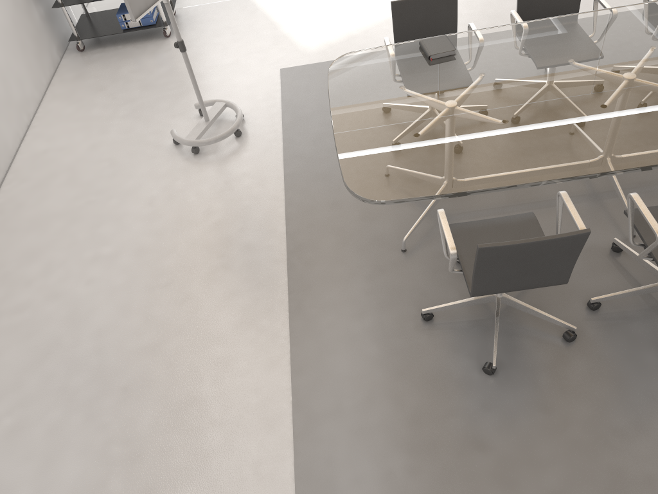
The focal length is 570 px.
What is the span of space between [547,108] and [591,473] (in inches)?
65.2

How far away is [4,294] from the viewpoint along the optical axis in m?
3.42

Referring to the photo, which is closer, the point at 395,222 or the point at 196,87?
the point at 395,222

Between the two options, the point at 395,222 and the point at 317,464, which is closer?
the point at 317,464

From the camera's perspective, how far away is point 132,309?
10.5 feet

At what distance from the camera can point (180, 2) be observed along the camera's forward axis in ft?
19.0

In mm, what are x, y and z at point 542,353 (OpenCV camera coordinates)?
(1006, 502, 2692)

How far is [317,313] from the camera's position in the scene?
3018 millimetres

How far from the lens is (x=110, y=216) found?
3.78 metres

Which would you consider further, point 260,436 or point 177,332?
point 177,332

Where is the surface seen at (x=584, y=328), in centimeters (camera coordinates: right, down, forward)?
(123, 39, 275)

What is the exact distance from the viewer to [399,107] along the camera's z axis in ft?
9.65

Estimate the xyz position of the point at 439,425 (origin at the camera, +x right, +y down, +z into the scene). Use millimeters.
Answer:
(491, 789, 2522)

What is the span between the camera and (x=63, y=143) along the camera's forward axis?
4.44 metres

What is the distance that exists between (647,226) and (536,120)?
69 centimetres

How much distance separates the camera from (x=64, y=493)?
2543 millimetres

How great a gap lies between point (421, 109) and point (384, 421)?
5.06 feet

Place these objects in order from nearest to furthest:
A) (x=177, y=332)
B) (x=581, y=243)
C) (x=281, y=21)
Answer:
(x=581, y=243) < (x=177, y=332) < (x=281, y=21)

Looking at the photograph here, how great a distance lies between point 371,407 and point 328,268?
2.89 ft

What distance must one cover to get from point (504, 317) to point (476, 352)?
0.25m

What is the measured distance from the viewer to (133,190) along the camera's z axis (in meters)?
3.93

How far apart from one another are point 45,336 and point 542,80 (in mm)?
3002

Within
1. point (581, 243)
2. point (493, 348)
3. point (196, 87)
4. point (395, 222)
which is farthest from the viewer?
point (196, 87)
